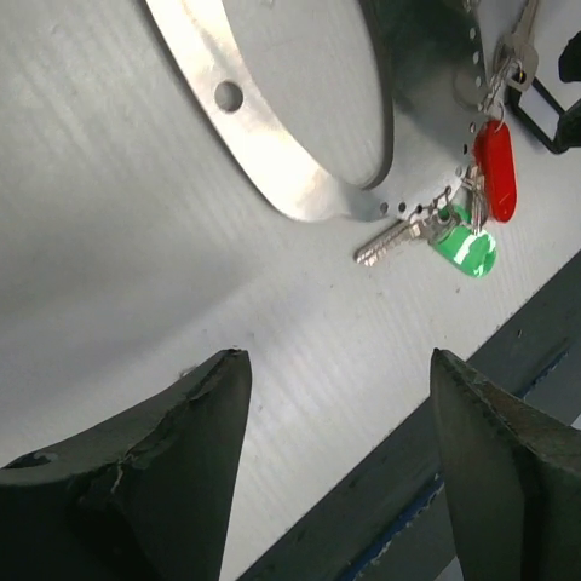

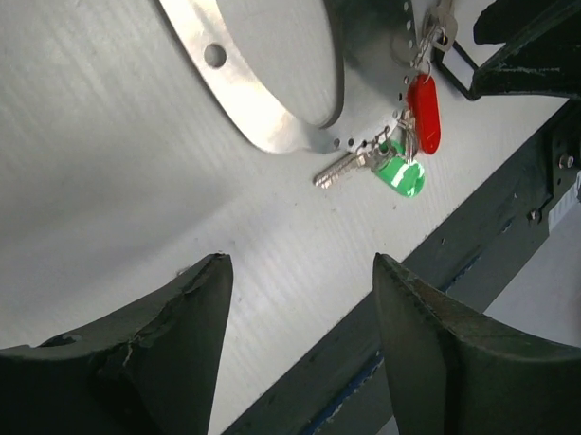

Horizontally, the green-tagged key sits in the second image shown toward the right.
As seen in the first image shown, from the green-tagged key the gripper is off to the left.
